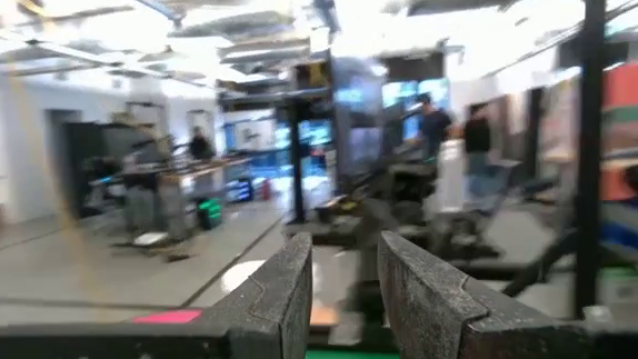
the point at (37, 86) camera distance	5.06 m
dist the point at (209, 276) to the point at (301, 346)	3.25 m
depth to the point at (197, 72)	5.43 m
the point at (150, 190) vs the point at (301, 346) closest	the point at (301, 346)
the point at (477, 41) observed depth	4.87 m
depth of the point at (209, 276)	3.09 m
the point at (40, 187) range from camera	5.16 m
